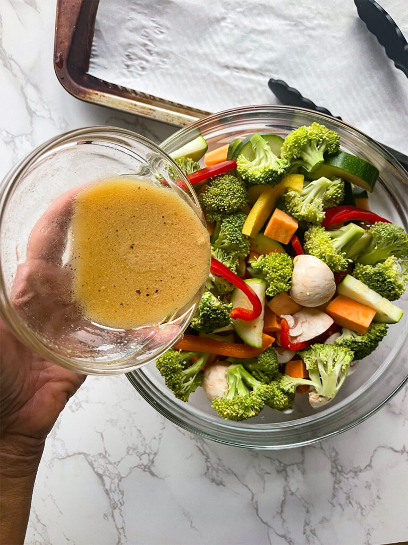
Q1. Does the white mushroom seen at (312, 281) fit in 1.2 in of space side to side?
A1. no

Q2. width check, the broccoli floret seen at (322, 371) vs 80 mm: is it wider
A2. no

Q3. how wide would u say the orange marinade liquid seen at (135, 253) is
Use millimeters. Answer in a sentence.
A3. The real-world width of the orange marinade liquid seen at (135, 253) is close to 92 mm.

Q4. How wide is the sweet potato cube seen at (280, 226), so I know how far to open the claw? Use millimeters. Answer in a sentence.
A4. The estimated width of the sweet potato cube seen at (280, 226) is 26 mm.

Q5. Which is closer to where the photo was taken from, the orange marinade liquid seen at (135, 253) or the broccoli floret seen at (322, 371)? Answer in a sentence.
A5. The nearer to the camera, of the orange marinade liquid seen at (135, 253) and the broccoli floret seen at (322, 371), is the orange marinade liquid.

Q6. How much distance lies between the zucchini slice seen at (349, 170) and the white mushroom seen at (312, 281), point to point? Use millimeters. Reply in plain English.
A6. Straight-line distance, the zucchini slice seen at (349, 170) to the white mushroom seen at (312, 281): 98 mm.

